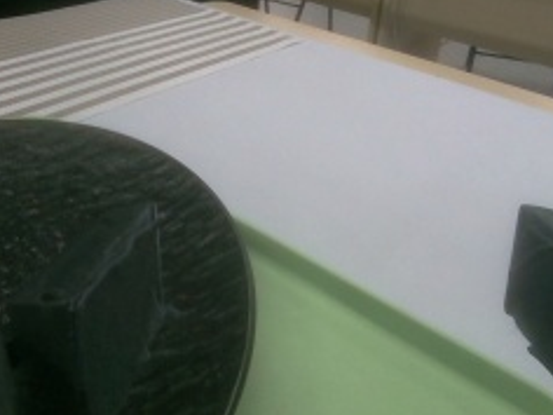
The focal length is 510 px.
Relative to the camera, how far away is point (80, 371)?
65 millimetres

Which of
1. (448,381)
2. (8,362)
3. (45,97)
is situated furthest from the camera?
(45,97)

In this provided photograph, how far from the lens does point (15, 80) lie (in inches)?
16.35

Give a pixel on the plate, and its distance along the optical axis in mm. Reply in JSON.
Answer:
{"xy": [5, 259], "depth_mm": 230}

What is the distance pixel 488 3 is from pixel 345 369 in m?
1.41

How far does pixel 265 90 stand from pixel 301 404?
0.966 ft

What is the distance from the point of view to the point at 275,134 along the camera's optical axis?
0.37m

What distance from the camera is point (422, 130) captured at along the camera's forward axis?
0.39 m

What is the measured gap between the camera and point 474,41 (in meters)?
1.42

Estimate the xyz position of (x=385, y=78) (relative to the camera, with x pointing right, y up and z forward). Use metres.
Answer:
(0.101, 0.119, 0.467)

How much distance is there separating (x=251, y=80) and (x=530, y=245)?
37.7cm

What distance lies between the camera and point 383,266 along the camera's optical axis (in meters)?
0.26

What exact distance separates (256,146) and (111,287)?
284 millimetres

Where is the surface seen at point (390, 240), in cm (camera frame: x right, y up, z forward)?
(6.3, -1.8, 27.8)

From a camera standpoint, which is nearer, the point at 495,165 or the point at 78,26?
the point at 495,165

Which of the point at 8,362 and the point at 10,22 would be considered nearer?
the point at 8,362

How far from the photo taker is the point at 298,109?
15.95 inches

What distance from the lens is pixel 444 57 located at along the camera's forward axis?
5.392 ft
